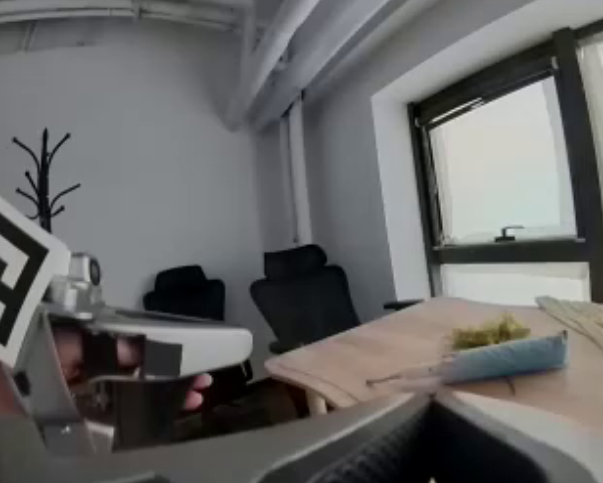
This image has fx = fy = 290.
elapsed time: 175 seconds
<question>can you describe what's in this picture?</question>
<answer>a hand holds a gripper device near a wooden table with a blue-wrapped bunch of yellow-green stuff on it, with black office chairs, a coat rack and a dark-framed window in a grey-walled room.</answer>
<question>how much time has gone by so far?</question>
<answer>175 seconds</answer>
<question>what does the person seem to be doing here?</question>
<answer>someone seems to be using a hand-held gripper near a table with a wrapped bunch of something plant-like on it.</answer>
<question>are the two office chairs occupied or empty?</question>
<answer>both empty</answer>
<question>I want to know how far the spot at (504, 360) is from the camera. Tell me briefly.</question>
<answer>Roughly 0.44 metres.</answer>
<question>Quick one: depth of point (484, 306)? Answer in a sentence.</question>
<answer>Its depth is about 0.90 metres.</answer>
